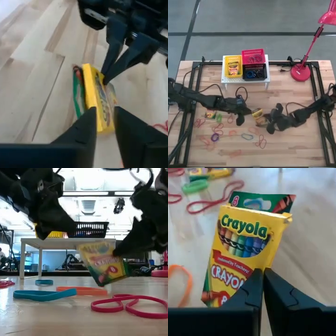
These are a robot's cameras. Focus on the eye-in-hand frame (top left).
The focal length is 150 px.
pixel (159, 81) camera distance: 33 cm
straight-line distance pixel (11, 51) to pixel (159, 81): 31 cm
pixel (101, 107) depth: 15 cm
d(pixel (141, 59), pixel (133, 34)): 4 cm
